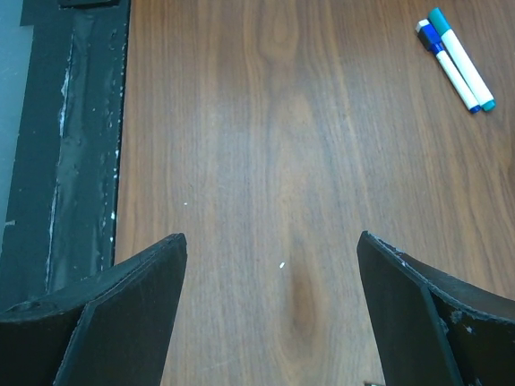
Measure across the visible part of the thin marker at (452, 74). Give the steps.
Physical size ≈ 11.1 cm
Endpoints: (419, 21), (476, 112)
Apparent size = √((476 − 419)² + (112 − 21)²) = 107 px
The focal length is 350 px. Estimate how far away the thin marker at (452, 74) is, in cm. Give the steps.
Distance = focal length × physical size / apparent size = 350 × 11.1 / 107 = 36.3 cm
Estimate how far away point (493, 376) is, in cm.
6.0
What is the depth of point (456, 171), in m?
0.332
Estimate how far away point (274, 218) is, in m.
0.335
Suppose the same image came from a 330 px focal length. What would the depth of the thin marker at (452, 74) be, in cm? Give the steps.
Distance = focal length × physical size / apparent size = 330 × 11.1 / 107 = 34.2 cm
